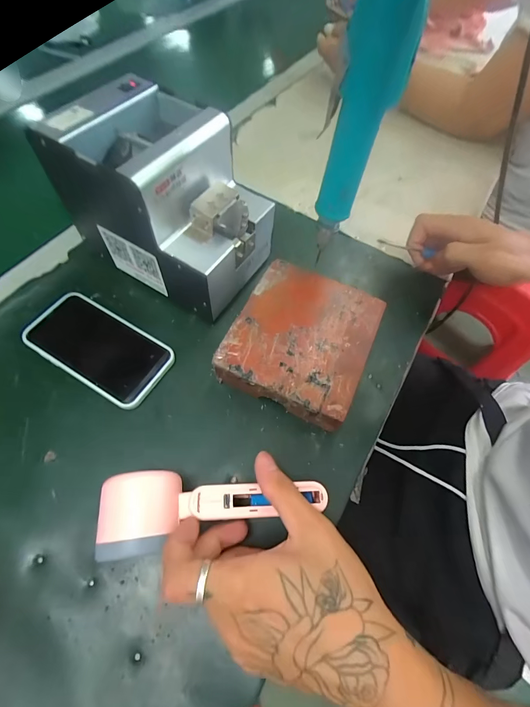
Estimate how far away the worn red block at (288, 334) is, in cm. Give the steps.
Opposite edges: (238, 315), (363, 373)
Actual size ≈ 14.2 cm
Size in the image = √((363 − 238)² + (373 − 315)²) = 138 px
Focal length ≈ 320 px
Distance = focal length × actual size / size in the image = 320 × 14.2 / 138 = 32.9 cm
